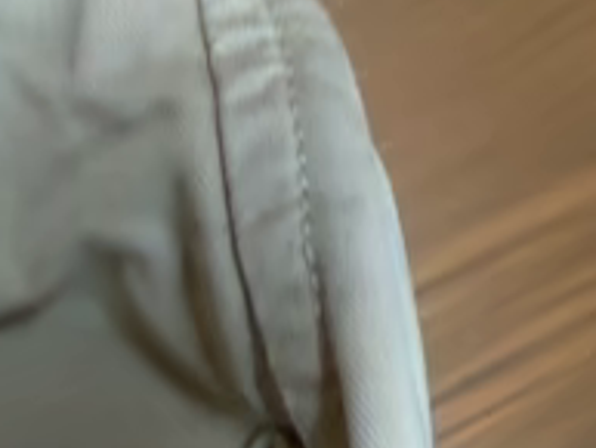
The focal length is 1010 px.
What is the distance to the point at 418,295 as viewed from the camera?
0.948 feet

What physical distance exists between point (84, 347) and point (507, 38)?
157 mm

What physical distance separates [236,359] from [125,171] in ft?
0.188

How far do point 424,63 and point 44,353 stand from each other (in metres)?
0.136

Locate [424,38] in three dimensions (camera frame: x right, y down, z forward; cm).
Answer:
(3.9, -5.6, 30.2)

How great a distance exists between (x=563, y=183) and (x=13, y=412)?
172mm

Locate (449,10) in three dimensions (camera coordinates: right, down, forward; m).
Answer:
(0.047, -0.066, 0.306)

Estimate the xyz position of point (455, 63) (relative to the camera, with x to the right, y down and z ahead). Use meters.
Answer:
(0.049, -0.049, 0.303)

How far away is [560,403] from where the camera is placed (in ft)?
0.974

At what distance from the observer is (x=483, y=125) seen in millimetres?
303

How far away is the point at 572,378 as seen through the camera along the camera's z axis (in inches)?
11.77

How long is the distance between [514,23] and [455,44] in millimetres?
23

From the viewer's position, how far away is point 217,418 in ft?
0.876

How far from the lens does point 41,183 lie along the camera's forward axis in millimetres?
263

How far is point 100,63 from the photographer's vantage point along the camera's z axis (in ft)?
0.880

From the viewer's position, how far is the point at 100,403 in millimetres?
260

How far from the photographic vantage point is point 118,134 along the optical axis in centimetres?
26.7
